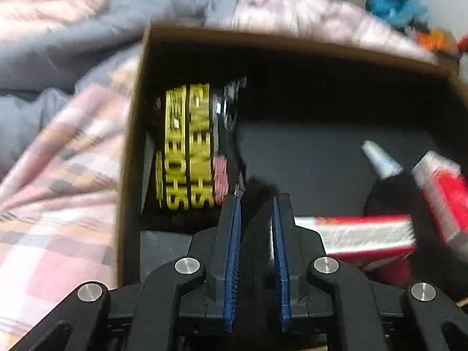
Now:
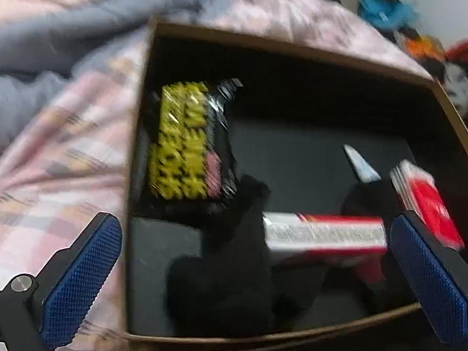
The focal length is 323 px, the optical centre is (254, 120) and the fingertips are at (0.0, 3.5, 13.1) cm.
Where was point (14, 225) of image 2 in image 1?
[15, 244]
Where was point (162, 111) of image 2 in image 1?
[166, 117]
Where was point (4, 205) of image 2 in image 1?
[6, 224]
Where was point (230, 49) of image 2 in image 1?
[233, 49]
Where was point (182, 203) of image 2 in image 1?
[189, 212]
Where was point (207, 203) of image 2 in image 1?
[215, 210]
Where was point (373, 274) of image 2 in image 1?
[400, 276]
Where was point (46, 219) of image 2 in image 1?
[47, 237]
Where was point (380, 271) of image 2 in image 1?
[409, 273]
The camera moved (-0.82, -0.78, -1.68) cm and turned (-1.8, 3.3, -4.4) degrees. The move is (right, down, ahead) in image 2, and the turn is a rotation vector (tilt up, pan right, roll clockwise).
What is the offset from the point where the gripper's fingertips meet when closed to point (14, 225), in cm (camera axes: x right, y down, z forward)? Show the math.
Same point in image 1: (15, 244)
Lens distortion: too large to triangulate
Estimated depth ≈ 17.6 cm
Right of the camera ≈ -17.4 cm
Down from the camera ≈ 7.6 cm
Offset = (right, down, depth) − fingertips = (-17.4, 7.6, 17.6) − (0.0, 3.5, 13.1) = (-17.4, 4.1, 4.5) cm
Between the fingers? no
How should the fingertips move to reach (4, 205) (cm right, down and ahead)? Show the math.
Same point in image 1: (6, 224)
Lens distortion: too large to triangulate
Estimated depth ≈ 18.6 cm
Right of the camera ≈ -19.2 cm
Down from the camera ≈ 6.5 cm
Offset = (right, down, depth) − fingertips = (-19.2, 6.5, 18.6) − (0.0, 3.5, 13.1) = (-19.2, 3.0, 5.5) cm
Between the fingers? no
